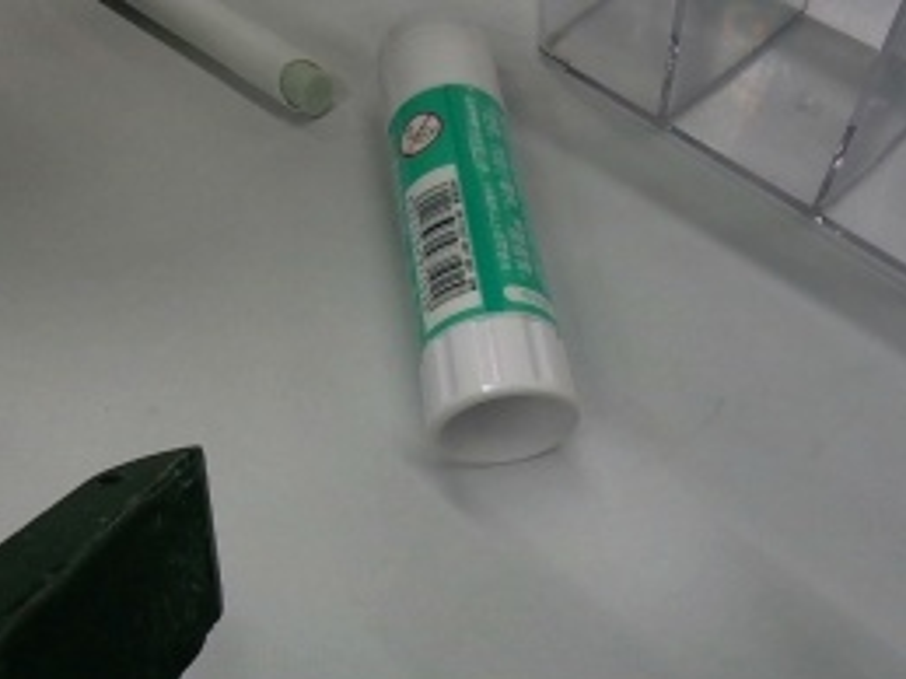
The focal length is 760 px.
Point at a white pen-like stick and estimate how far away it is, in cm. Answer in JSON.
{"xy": [236, 43], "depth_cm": 18.9}
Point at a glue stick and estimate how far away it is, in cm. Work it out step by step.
Position in the image: (473, 264)
Opposite edges: (408, 250), (530, 235)
Apparent size = √((530 − 408)² + (250 − 235)²) = 123 px
Real size ≈ 2.2 cm
Distance from the camera = focal length × real size ÷ apparent size = 760 × 2.2 ÷ 123 = 13.6 cm
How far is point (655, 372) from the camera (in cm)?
14.6
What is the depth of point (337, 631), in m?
0.12
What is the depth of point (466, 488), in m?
0.14
